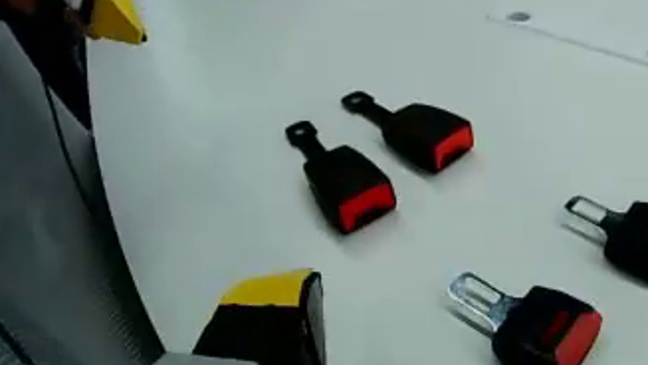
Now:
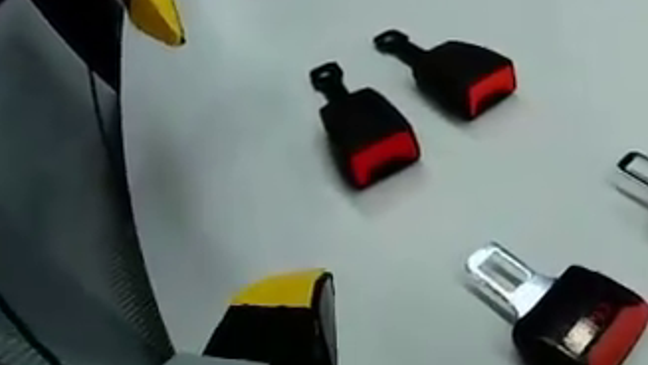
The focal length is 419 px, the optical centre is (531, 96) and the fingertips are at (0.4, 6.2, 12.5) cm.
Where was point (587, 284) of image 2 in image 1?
[549, 299]
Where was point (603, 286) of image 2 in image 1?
[562, 300]
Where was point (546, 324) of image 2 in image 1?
[518, 333]
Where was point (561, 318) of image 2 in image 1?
[531, 327]
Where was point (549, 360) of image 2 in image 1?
[524, 361]
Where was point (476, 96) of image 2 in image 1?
[441, 152]
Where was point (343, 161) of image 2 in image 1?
[330, 209]
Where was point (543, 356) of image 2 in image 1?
[519, 359]
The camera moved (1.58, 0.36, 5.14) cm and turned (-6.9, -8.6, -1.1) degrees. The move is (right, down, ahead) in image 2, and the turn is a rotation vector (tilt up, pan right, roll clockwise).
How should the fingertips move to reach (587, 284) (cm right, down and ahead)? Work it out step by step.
Match in image 1: (549, 299)
Lens distortion: too large to triangulate
Depth ≈ 17.6 cm
Right of the camera ≈ 2.5 cm
Down from the camera ≈ 8.6 cm
From the fingertips = (right, down, depth) - fingertips = (2.5, 8.6, 17.6) - (0.4, 6.2, 12.5) = (2.1, 2.4, 5.1) cm
Is that point where the fingertips would close? no
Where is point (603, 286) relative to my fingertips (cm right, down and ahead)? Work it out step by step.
Match in image 1: (562, 300)
Lens distortion: too large to triangulate
Depth ≈ 17.4 cm
Right of the camera ≈ 3.2 cm
Down from the camera ≈ 8.6 cm
From the fingertips = (right, down, depth) - fingertips = (3.2, 8.6, 17.4) - (0.4, 6.2, 12.5) = (2.8, 2.4, 4.9) cm
Is that point where the fingertips would close? no
